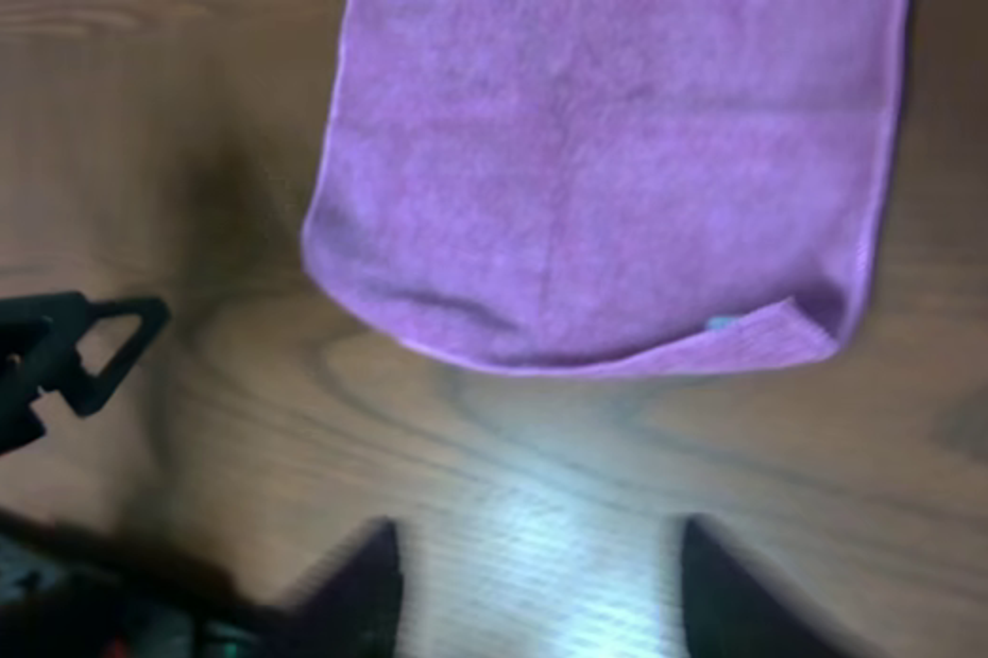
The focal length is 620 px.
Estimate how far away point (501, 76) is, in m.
0.320
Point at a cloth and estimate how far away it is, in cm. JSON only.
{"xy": [596, 214], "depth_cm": 29.9}
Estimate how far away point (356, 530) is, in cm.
35.5
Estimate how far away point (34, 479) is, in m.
0.479
